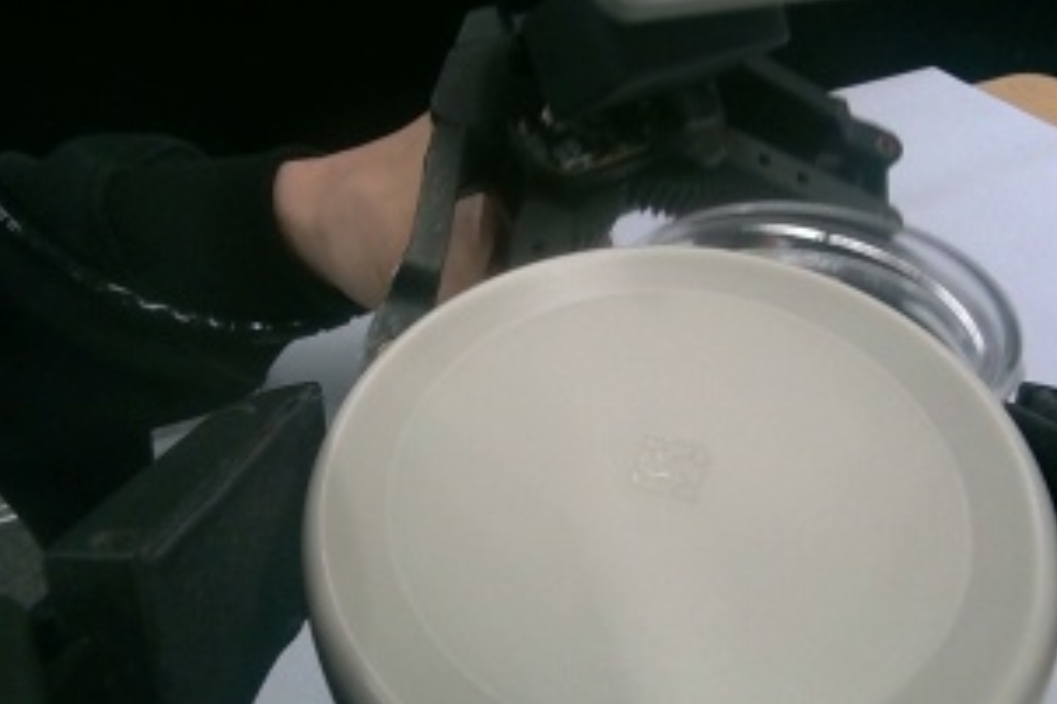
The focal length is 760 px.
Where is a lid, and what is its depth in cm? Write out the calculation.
Position in the image: (687, 523)
Edge pixels: (306, 520), (1055, 520)
Size in the image = 1055 - 306 = 749 px
Real size: about 7.2 cm
Distance = focal length * real size / size in the image = 760 * 7.2 / 749 = 7.3 cm
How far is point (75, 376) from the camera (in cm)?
25.6
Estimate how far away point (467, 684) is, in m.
0.064
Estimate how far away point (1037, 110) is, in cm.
54.7
